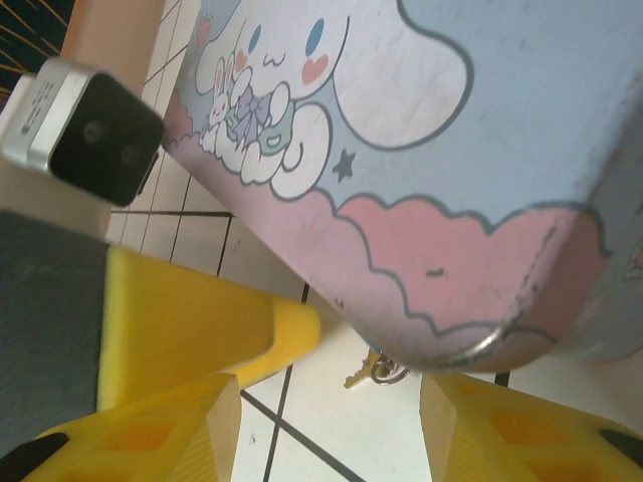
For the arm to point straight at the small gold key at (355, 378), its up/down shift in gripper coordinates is 44 millimetres down.
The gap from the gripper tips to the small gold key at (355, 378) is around 67 millimetres.
